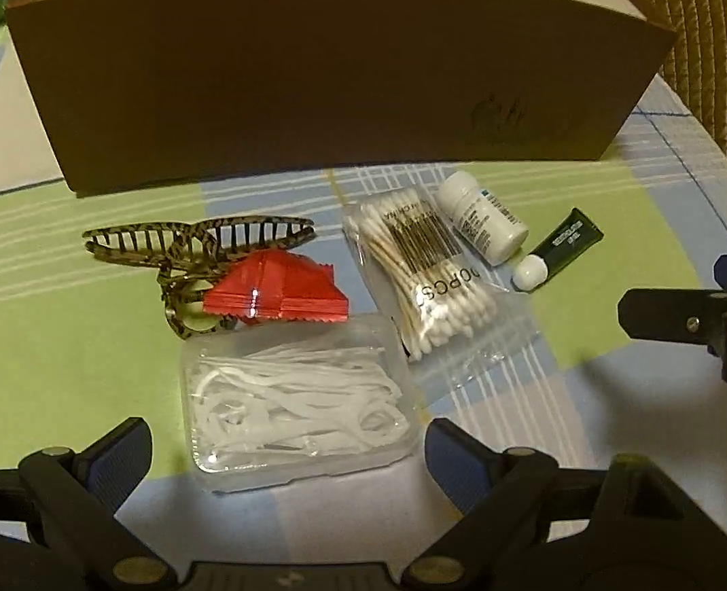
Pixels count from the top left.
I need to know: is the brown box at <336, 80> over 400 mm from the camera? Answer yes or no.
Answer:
No
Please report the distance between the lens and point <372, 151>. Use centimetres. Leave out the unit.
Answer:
26.6
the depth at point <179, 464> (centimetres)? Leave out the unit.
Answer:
18.1
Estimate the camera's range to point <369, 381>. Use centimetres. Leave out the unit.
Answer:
19.2
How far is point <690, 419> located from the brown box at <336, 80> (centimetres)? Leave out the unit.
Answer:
25.0
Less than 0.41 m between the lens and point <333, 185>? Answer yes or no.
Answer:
Yes
